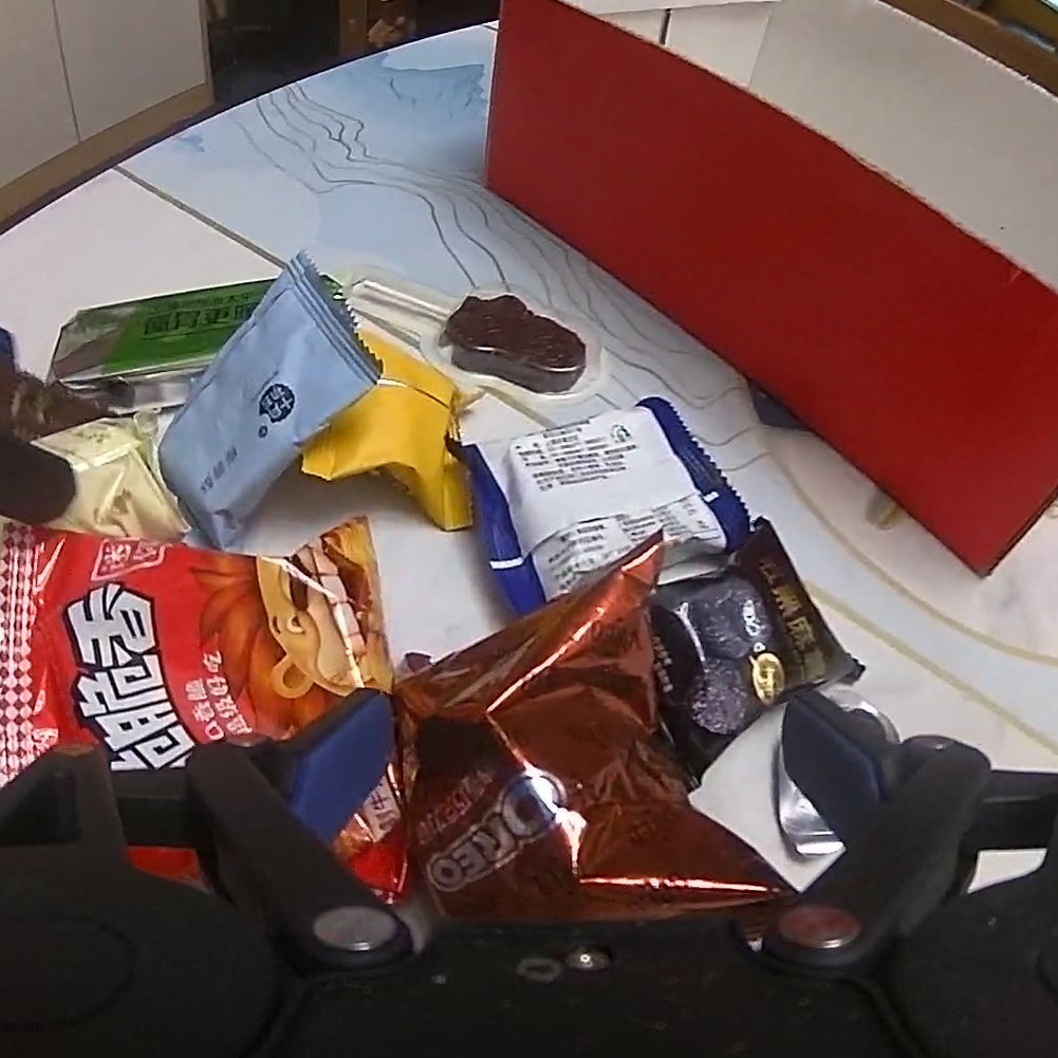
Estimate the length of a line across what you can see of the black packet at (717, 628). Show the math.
Real size ≈ 3.9 cm
Edges: (686, 579), (768, 708)
Apparent size = √((768 - 686)² + (708 - 579)²) = 153 px
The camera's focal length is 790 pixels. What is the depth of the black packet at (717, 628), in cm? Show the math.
Depth = focal length × real size / apparent size = 790 × 3.9 / 153 = 20.1 cm
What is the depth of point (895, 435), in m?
0.255
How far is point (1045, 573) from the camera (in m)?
0.264
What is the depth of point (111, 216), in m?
0.314
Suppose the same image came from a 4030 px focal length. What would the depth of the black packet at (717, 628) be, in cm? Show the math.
Depth = focal length × real size / apparent size = 4030 × 3.9 / 153 = 102.7 cm
